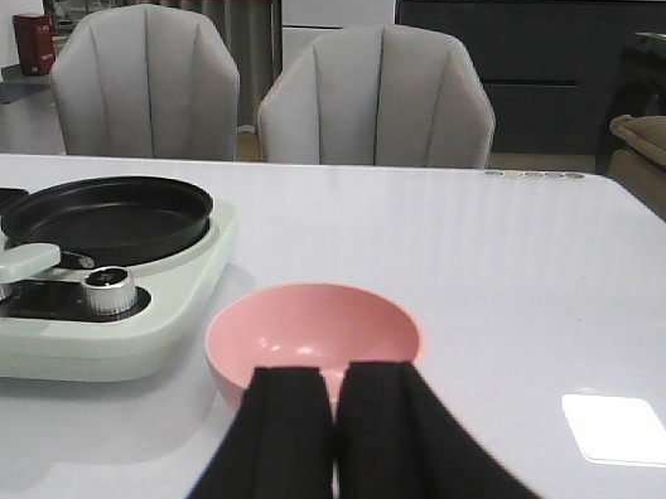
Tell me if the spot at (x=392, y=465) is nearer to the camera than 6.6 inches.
Yes
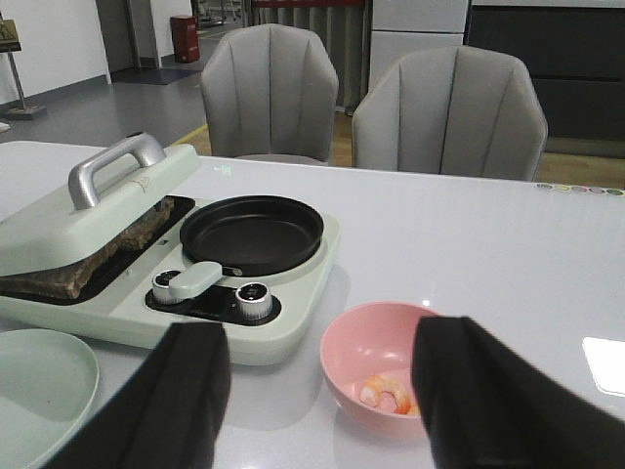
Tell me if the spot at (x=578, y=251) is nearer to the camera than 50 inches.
Yes
